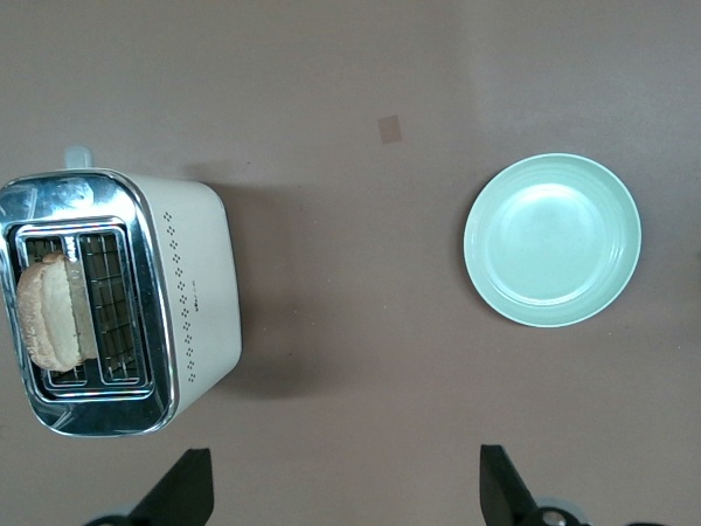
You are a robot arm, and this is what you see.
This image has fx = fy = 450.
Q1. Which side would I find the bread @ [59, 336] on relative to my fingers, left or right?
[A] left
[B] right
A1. A

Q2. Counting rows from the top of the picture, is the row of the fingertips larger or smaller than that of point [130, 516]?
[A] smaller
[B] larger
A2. A

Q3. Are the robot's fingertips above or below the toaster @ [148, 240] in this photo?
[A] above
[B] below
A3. B

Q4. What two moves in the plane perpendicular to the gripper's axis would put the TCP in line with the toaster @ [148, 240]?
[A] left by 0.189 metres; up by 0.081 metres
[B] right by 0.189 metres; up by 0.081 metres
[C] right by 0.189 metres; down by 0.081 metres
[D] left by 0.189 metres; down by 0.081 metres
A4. A

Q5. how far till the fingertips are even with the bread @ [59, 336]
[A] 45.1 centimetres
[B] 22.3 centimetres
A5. B

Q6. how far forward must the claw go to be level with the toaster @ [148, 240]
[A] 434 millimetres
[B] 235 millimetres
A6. B

